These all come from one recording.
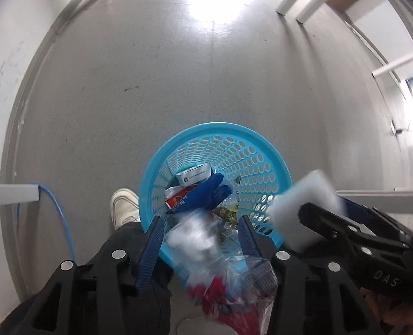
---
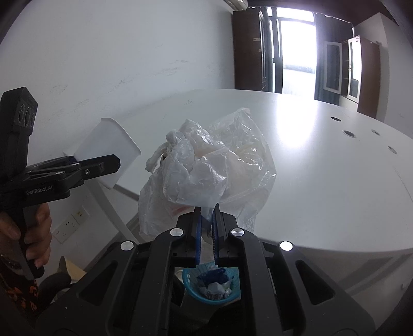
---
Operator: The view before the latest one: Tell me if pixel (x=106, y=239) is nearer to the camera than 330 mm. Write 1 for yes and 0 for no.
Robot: 0
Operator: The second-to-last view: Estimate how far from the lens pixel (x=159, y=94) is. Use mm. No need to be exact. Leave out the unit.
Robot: 524
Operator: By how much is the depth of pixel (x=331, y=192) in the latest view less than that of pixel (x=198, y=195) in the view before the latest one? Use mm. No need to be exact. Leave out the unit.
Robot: 155
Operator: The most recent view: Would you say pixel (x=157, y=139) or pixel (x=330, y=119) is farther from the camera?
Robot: pixel (x=330, y=119)
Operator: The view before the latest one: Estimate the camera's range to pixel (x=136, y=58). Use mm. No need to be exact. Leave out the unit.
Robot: 518
